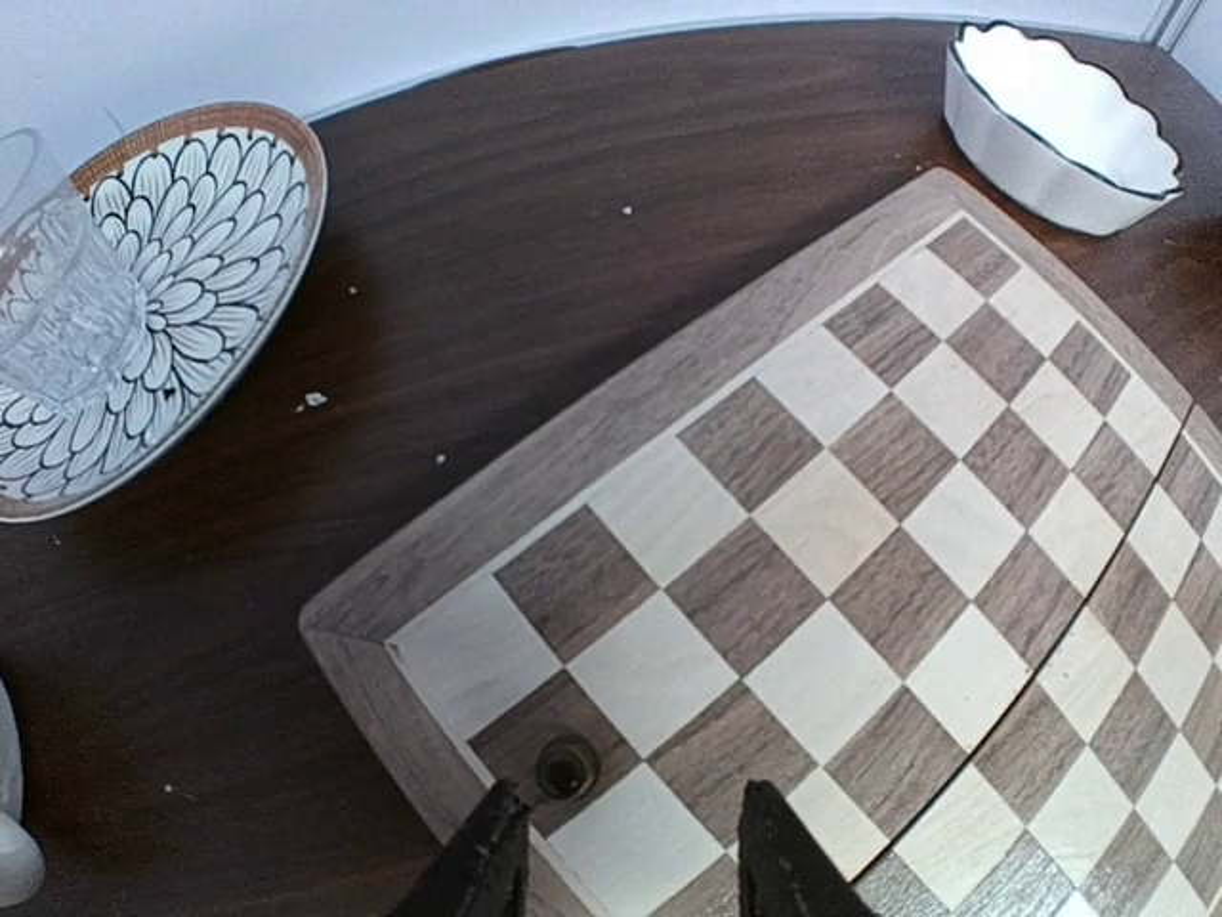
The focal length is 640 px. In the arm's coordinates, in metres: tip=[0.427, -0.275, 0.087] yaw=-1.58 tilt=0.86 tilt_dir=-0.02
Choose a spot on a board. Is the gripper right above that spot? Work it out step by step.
Board: pixel (631, 413)
Going straight down, the gripper lands at: (631, 792)
Offset right in the picture ~ -0.001 m
Offset up in the picture ~ 0.099 m
Picture right, in the arm's axes = (cos(yaw), sin(yaw)) = (cos(-1.58), sin(-1.58)) = (-0.009, -1.000)
Picture up, in the arm's axes = (-sin(yaw), cos(yaw)) = (1.000, -0.009)
Move = offset right * picture right + offset up * picture up = -0.001 * (-0.009, -1.000) + 0.099 * (1.000, -0.009) = (0.099, 0.000) m
Target = tip + move = (0.427, -0.275) + (0.099, 0.000) = (0.526, -0.275) m
Distance to move = sqrt(0.099**2 + 0.000**2) = 0.099 m
Lined up (within 0.02 m)? 0.099 >= 0.02, so no
